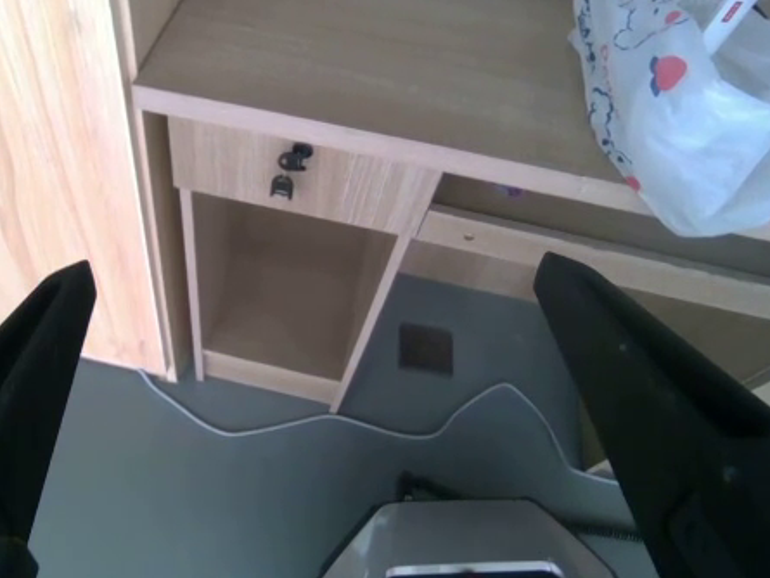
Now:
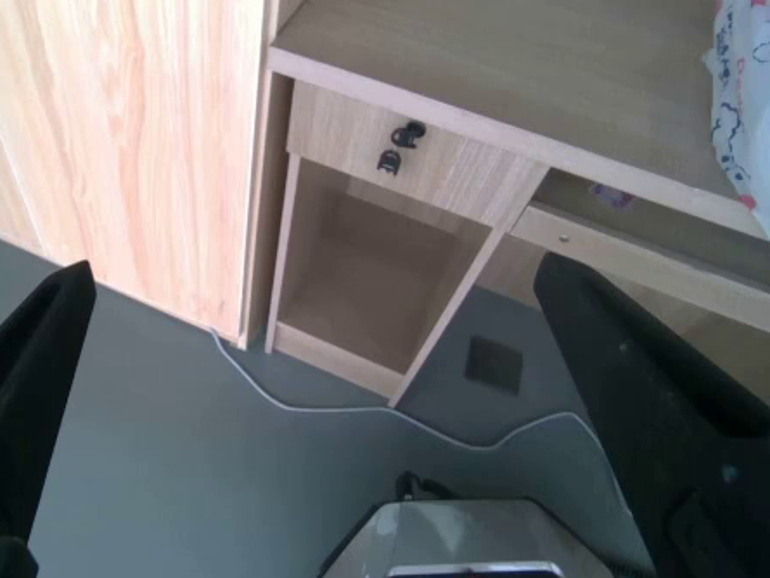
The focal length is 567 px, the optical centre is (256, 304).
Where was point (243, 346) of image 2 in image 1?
[173, 379]
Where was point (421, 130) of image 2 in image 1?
[307, 151]
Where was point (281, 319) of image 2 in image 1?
[206, 347]
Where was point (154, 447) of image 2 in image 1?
[97, 504]
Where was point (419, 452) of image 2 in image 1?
[368, 453]
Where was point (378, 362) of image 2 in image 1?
[312, 373]
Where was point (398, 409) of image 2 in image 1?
[341, 413]
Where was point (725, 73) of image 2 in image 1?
[592, 57]
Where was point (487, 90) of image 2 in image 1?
[367, 102]
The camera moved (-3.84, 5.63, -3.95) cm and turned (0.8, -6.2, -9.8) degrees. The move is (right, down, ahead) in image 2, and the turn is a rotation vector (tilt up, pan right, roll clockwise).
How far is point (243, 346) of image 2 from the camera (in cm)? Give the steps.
Match in image 1: (173, 379)
Lens distortion: small
Without the rotation = (173, 379) rotated by (-0.8, 6.2, 9.8) degrees = (222, 376)
Shift in y = 376 - 346 = 30 px
Pixels from centre = 376 - 304 = 72 px
Depth = (focal length * move down - pixels from centre * move ahead) / shift = (567 * 5.63 - 72 * (-3.95)) / 30 = (3192.21 - (-284.4)) / 30 = 3476.61 / 30 = 115.9 cm
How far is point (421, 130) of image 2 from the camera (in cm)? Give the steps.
Match in image 1: (307, 151)
Lens distortion: small
Without the rotation = (307, 151) rotated by (-0.8, 6.2, 9.8) degrees = (394, 173)
Shift in y = 173 - 130 = 43 px
Pixels from centre = 173 - 304 = -131 px
Depth = (focal length * move down - pixels from centre * move ahead) / shift = (567 * 5.63 - (-131) * (-3.95)) / 43 = (3192.21 - 517.45) / 43 = 2674.76 / 43 = 62.2 cm
